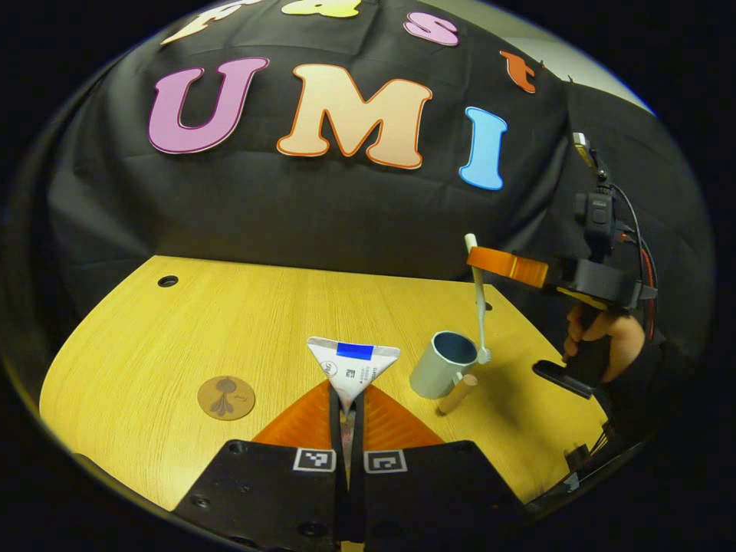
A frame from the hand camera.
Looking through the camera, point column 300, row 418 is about 8.7 centimetres away.
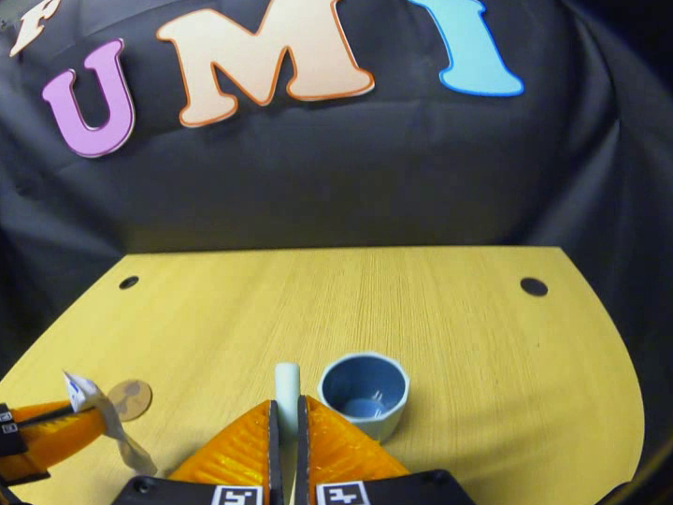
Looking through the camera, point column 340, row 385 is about 26.4 centimetres away.
